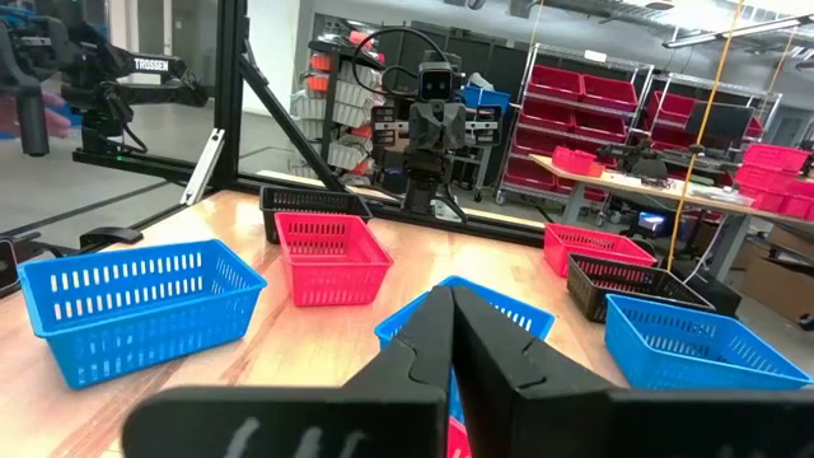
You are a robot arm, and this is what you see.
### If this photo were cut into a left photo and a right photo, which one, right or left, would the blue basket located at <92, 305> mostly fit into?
left

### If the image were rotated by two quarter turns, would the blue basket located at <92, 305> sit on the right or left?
right

